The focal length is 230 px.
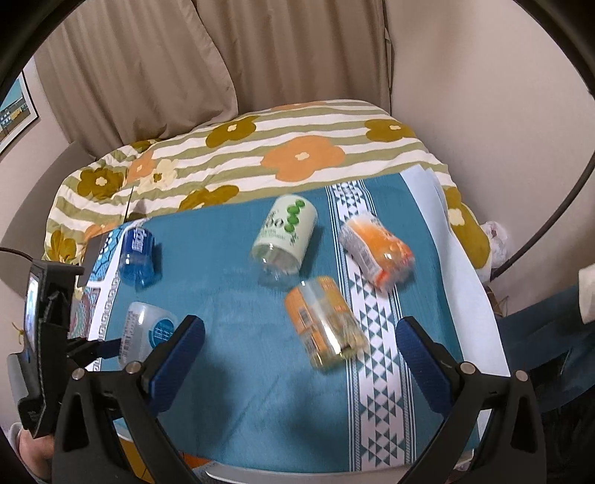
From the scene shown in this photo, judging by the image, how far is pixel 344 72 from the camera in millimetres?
1031

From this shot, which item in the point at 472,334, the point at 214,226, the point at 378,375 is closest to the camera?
the point at 472,334

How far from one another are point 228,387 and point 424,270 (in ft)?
0.906

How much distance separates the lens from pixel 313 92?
1.147 meters

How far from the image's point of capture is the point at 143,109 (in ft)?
3.205

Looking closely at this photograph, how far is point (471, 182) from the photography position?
0.635 metres

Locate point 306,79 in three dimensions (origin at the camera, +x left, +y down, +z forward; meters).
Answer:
(-0.052, -1.029, 1.077)

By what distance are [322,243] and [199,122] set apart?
1.283m

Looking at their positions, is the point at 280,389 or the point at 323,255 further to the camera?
the point at 323,255

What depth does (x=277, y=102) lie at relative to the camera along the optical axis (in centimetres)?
117.6

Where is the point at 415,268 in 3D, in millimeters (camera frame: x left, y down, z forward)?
(-149, 20, 265)

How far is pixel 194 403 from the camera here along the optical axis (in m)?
0.207

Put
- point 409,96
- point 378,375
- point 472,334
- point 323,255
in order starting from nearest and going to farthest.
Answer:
point 472,334, point 378,375, point 323,255, point 409,96

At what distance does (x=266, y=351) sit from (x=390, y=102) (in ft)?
4.759

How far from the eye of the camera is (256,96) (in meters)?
1.127

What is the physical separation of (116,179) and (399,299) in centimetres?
142.9

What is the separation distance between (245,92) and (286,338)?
137.5 cm

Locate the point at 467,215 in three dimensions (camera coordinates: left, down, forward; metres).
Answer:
(-0.396, -0.087, 0.425)

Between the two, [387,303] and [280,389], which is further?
[387,303]

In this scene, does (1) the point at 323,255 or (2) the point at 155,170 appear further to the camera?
(2) the point at 155,170

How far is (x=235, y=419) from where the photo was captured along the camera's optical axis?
0.637 feet

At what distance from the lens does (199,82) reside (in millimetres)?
901

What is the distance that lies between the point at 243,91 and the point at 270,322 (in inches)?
53.26
